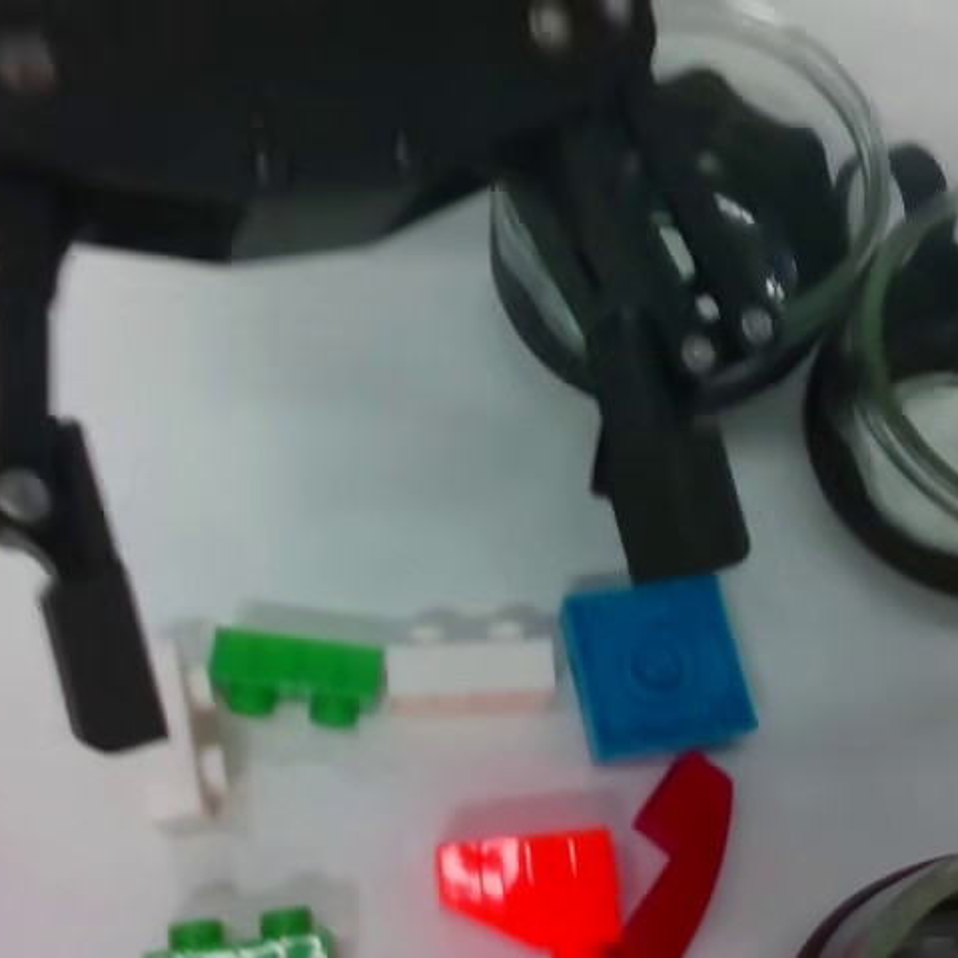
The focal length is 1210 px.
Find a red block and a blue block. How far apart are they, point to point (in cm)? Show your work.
Red block: pixel (547, 889), depth ≈ 21.5 cm
Blue block: pixel (653, 653), depth ≈ 23.6 cm
Difference across the image ≈ 4.4 cm
Depth difference = 23.6 - 21.5 = 2.1 cm
Distance = √(difference across the image² + depth difference²) = √(4.4² + 2.1²) = 4.9 cm
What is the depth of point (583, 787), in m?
0.236
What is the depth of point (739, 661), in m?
0.237
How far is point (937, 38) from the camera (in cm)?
30.9
